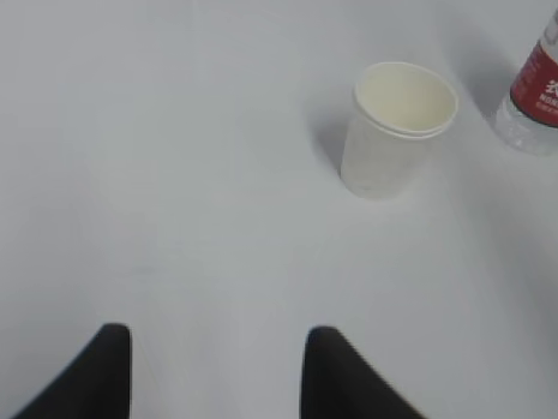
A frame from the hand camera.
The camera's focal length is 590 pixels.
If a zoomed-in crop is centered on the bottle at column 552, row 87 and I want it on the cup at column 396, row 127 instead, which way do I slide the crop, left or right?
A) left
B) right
A)
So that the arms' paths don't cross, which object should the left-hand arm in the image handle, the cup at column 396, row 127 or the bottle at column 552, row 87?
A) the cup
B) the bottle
A)
